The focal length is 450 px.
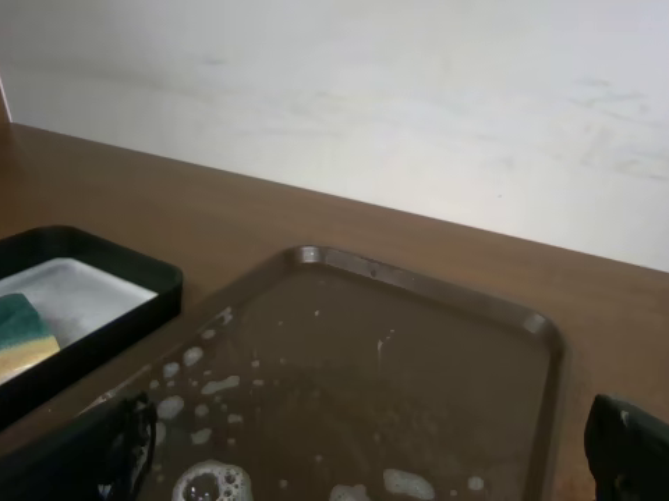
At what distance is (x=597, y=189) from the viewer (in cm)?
53.4

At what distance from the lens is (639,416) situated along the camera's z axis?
7.6 cm

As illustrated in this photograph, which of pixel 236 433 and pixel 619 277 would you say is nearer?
pixel 236 433

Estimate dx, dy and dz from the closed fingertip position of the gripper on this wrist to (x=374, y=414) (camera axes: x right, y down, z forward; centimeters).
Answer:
(2.2, 8.1, 22.3)

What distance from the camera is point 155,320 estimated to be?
15.07 inches

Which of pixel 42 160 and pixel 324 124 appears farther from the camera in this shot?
pixel 42 160

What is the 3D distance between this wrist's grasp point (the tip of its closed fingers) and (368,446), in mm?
221

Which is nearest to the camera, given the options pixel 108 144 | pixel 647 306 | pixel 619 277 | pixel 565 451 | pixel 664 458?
pixel 664 458

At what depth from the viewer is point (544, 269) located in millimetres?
524

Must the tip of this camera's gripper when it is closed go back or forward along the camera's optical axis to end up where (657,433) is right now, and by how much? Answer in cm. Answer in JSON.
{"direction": "back", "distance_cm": 2.5}

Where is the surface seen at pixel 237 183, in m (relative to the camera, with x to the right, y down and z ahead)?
(-0.149, -0.105, 0.717)

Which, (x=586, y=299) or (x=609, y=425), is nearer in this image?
(x=609, y=425)

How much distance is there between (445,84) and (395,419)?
1.403 feet

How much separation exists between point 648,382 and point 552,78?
349 millimetres

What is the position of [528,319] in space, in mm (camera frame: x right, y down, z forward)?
(184, 65, 413)

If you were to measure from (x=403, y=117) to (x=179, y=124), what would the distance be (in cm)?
39.2

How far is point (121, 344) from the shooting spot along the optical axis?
0.359 metres

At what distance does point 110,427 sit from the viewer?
0.083 meters

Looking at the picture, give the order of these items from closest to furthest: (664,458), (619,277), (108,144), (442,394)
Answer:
1. (664,458)
2. (442,394)
3. (619,277)
4. (108,144)

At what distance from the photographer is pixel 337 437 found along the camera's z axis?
0.983 ft

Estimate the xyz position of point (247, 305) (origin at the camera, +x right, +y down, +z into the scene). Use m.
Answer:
(-0.080, 0.051, 0.427)

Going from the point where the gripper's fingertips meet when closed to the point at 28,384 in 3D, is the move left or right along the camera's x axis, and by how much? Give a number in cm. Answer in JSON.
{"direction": "left", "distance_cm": 20.2}

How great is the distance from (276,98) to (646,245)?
1.775ft

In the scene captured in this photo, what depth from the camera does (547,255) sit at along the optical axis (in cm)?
55.4

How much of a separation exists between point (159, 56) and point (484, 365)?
26.81 inches

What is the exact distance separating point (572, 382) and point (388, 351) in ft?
0.503

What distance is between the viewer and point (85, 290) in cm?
43.5
